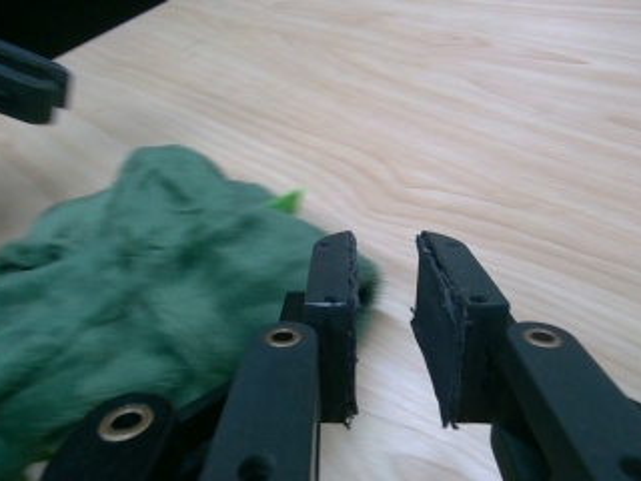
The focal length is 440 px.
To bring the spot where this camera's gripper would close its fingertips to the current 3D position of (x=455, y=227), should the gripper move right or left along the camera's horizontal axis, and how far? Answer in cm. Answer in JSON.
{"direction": "right", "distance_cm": 5.2}

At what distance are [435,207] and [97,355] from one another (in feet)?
0.541

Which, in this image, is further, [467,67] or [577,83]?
[467,67]

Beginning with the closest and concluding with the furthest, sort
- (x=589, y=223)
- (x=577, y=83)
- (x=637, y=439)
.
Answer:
(x=637, y=439) → (x=589, y=223) → (x=577, y=83)

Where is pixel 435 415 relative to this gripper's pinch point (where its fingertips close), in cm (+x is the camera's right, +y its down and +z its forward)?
(2.7, 5.8, 4.6)

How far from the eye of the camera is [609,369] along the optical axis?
0.153 metres

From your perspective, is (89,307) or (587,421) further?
(89,307)

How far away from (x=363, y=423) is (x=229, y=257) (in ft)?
0.261

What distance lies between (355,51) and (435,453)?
31.4 centimetres

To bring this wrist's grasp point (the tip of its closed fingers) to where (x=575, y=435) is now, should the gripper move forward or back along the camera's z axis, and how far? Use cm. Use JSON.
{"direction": "back", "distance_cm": 6.4}

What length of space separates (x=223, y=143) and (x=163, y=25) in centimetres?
27.8

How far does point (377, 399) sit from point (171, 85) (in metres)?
0.335

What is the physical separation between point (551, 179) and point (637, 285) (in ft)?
0.233

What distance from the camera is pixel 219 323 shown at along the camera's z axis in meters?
0.141

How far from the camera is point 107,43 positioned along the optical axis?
1.650 feet

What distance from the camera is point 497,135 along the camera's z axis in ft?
0.827

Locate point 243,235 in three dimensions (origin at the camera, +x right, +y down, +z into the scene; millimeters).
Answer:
(-28, -2, 161)

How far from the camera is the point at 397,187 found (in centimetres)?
24.2

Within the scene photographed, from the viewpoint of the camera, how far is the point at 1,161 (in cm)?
36.7

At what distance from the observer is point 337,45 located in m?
0.375

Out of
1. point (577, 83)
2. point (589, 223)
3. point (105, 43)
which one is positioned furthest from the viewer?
point (105, 43)

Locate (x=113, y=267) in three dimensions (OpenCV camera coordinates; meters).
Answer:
(-0.077, 0.010, 0.167)

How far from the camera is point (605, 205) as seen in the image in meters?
0.201

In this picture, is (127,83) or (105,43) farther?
(105,43)

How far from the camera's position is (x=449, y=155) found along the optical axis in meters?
0.250

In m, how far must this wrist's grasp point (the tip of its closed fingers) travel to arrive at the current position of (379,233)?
0.113

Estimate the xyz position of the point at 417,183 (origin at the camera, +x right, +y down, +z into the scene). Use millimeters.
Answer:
(55, -32, 241)
